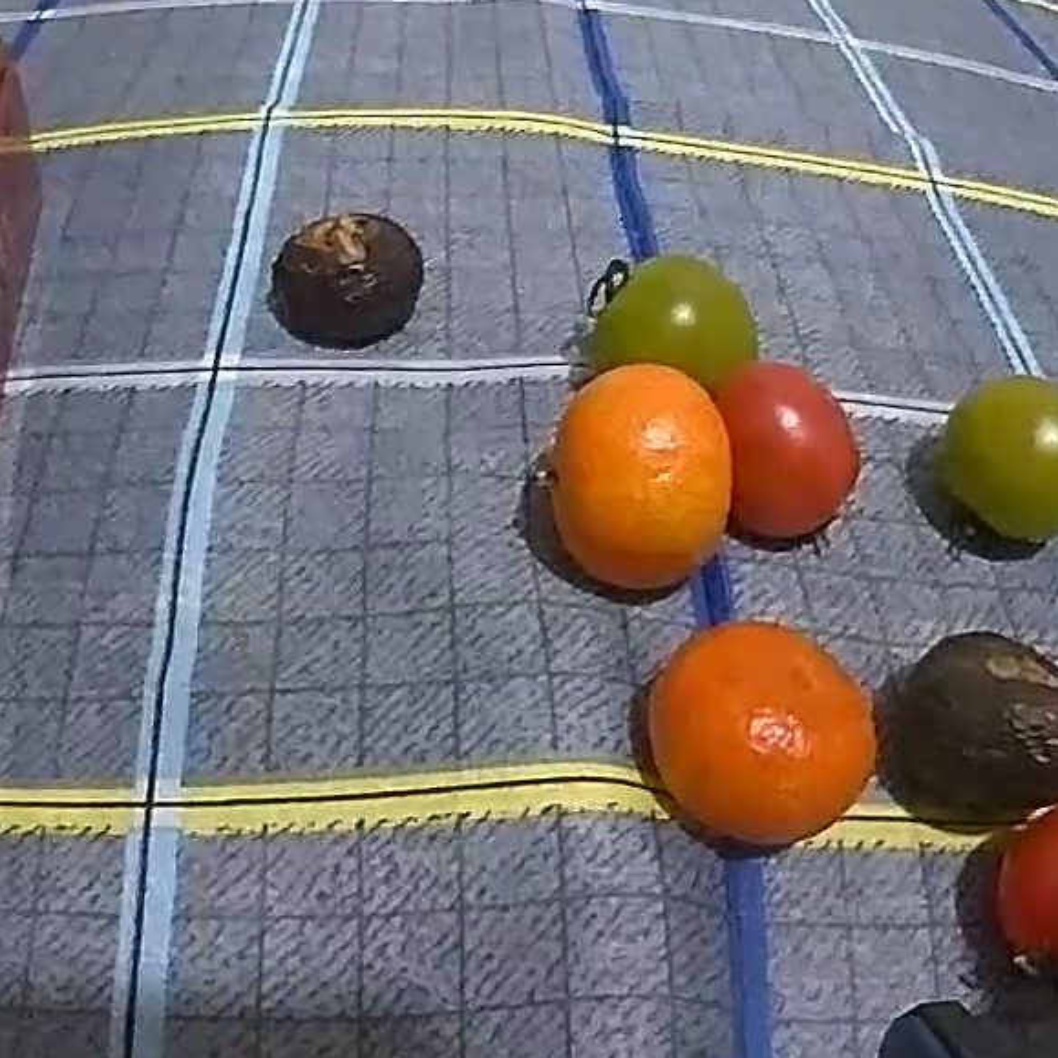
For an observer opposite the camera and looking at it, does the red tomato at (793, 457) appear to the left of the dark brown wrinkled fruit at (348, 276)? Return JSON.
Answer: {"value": "yes"}
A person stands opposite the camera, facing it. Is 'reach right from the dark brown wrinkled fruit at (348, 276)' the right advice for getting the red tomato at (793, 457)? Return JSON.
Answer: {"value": "no"}
